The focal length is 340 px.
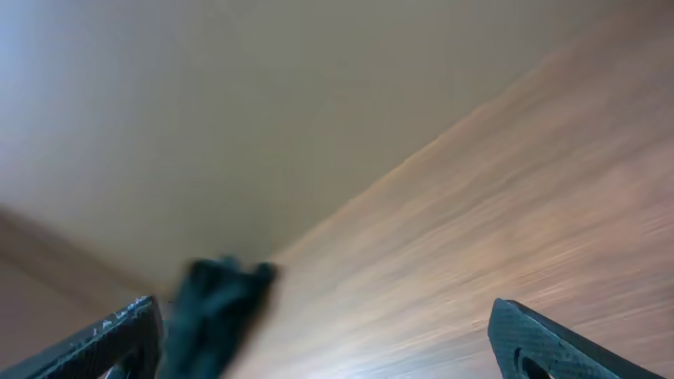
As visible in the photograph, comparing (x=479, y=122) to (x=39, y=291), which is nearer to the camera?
(x=479, y=122)

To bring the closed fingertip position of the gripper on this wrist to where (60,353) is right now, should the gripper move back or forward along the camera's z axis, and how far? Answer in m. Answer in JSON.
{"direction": "back", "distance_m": 0.034}

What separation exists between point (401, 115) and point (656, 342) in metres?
0.45

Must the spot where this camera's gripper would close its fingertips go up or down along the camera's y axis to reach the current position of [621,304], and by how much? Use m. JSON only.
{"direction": "down", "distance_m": 0.040}

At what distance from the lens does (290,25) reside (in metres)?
0.52

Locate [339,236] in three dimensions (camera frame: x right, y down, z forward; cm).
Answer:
(1.1, 8.8, 63.4)

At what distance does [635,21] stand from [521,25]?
126 mm

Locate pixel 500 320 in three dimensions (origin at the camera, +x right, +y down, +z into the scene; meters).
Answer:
(0.045, 0.035, 0.090)

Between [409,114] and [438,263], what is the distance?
29.3cm

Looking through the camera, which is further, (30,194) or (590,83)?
(30,194)

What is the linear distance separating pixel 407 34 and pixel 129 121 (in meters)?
0.54

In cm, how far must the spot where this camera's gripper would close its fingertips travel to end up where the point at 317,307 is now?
44.7

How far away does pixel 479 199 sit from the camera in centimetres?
39.8

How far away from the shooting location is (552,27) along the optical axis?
47.8 centimetres

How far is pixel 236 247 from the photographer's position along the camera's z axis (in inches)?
33.08

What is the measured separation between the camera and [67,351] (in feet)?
0.20

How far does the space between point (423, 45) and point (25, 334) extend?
1.08 m

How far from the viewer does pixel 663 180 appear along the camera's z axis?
250 millimetres

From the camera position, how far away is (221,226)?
31.60 inches

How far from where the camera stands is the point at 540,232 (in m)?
0.30

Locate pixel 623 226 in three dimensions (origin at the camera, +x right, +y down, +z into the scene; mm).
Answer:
(214, 28, 250)

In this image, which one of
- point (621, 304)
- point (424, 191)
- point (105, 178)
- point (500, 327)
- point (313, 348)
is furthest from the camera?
point (105, 178)

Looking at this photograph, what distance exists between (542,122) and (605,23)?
0.572 ft

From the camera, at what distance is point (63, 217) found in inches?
33.71

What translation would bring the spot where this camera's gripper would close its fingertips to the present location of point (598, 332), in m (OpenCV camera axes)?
(0.171, 0.058, 0.123)

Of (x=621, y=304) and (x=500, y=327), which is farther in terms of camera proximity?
(x=621, y=304)

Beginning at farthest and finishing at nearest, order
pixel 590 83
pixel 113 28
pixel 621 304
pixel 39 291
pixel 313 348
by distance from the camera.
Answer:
pixel 39 291
pixel 113 28
pixel 313 348
pixel 590 83
pixel 621 304
